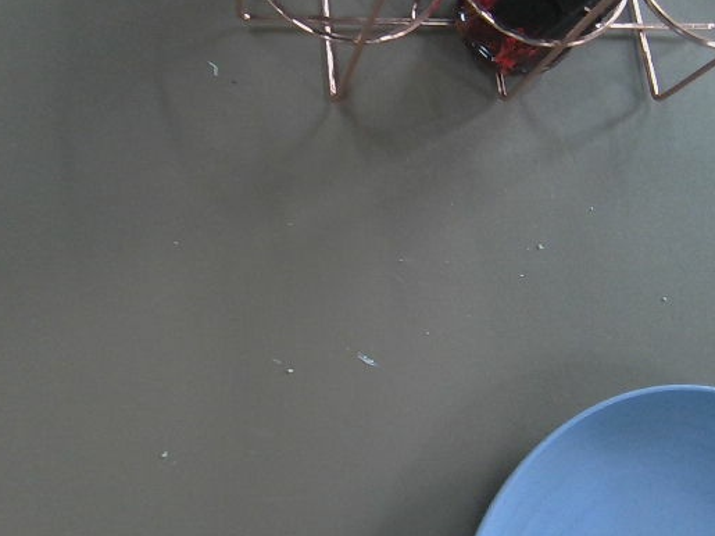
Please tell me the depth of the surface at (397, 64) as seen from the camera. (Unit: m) 0.327 m
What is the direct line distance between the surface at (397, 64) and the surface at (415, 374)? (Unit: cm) 15.5 cm
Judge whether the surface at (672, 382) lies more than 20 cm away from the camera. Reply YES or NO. YES
